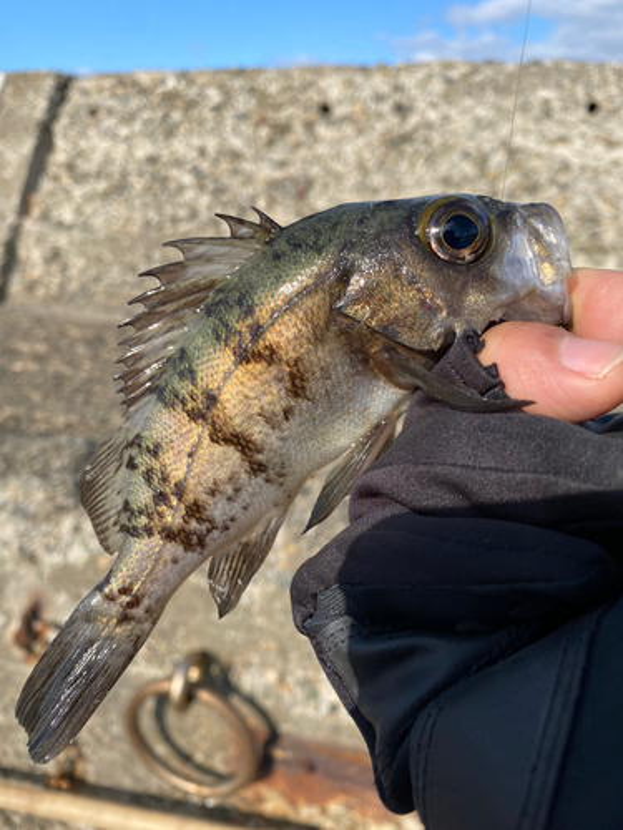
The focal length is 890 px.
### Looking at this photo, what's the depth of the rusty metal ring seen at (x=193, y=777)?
73.6 centimeters

